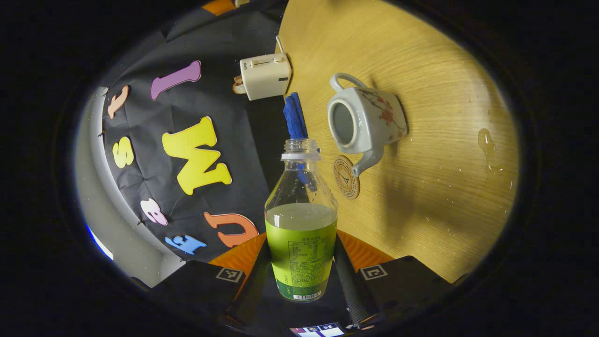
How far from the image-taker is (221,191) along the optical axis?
60.1cm

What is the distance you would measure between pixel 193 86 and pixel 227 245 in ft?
3.153

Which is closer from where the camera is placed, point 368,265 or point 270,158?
point 368,265

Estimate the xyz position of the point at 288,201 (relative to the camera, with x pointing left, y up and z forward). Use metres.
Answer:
(0.007, -0.023, 0.095)

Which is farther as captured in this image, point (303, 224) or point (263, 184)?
point (263, 184)

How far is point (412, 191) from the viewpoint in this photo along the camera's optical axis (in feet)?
0.392

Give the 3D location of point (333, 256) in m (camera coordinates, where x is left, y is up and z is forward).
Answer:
(-0.031, -0.087, 0.110)

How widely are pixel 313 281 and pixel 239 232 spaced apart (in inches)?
28.27

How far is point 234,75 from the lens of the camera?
466 millimetres

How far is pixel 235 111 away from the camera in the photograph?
1.696ft

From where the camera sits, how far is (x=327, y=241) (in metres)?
0.095

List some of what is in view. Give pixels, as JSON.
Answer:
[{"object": "tilted water bottle", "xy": [301, 224]}]

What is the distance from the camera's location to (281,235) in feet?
0.299

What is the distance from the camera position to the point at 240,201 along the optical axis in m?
0.630

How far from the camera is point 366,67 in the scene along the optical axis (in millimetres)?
118

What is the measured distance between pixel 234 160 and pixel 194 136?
0.731ft

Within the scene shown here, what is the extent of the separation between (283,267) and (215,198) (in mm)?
642

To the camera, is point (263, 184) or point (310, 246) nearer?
point (310, 246)
